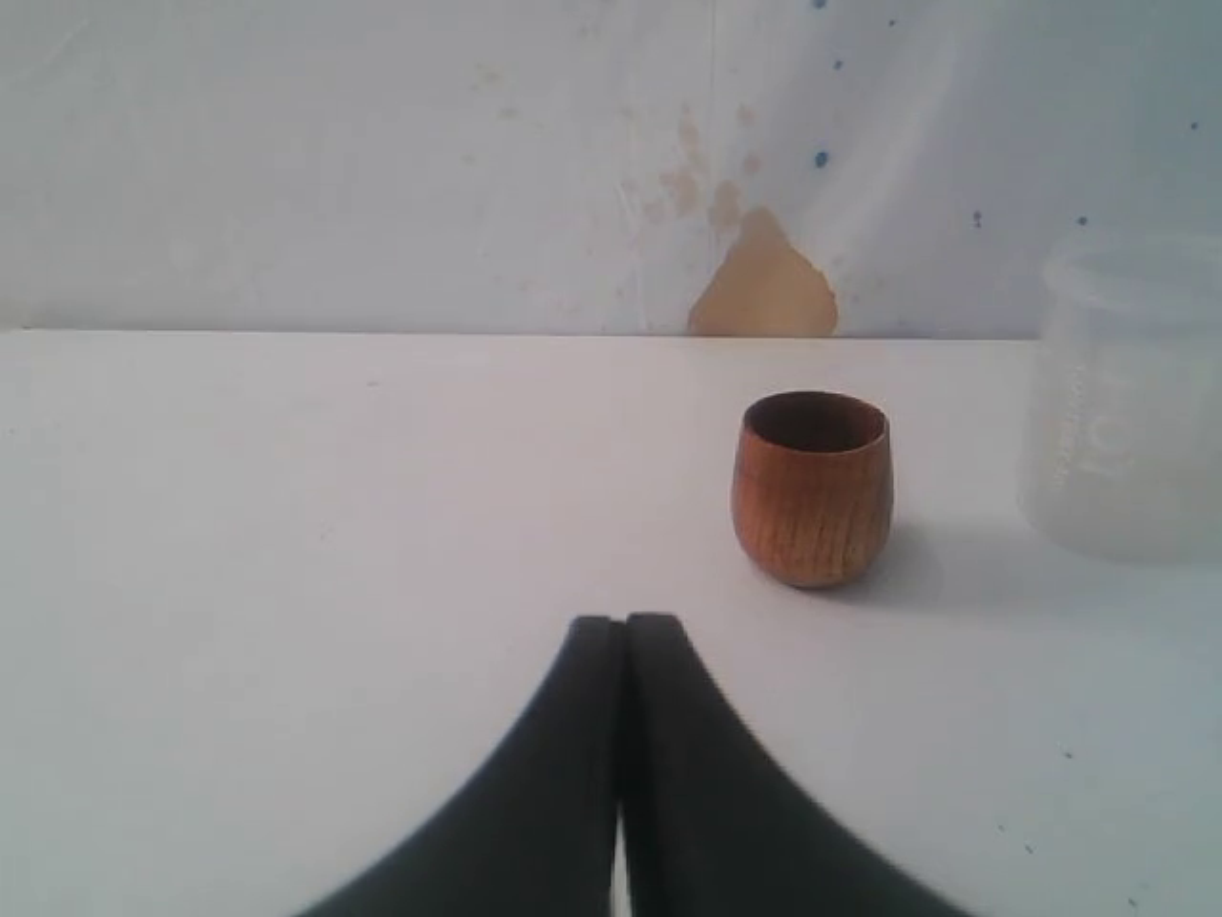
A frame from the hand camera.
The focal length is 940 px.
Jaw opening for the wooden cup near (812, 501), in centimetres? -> That'd be about 7.2 centimetres.
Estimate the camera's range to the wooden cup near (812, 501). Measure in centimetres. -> Roughly 41.8 centimetres.
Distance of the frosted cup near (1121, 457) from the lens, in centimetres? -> The camera is 44.6 centimetres from the frosted cup near (1121, 457).
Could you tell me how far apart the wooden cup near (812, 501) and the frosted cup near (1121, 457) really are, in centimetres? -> That's roughly 15.4 centimetres.
